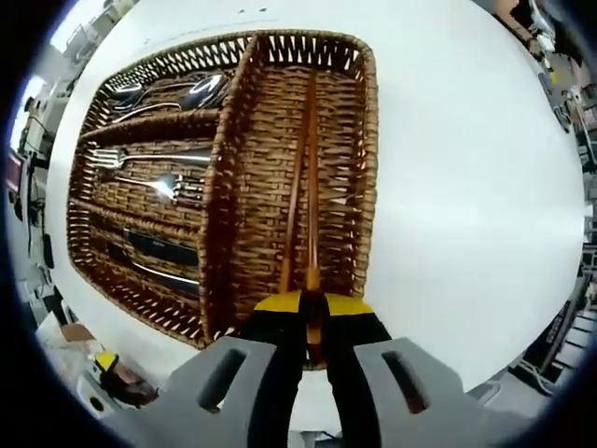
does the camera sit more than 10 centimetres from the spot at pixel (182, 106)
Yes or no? Yes.
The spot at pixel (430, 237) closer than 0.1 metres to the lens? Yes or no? No.
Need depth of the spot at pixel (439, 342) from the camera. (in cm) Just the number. 15.1
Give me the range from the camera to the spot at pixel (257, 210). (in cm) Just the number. 16.6
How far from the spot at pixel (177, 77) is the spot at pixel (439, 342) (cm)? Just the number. 46.6
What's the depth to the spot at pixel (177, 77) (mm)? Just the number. 178
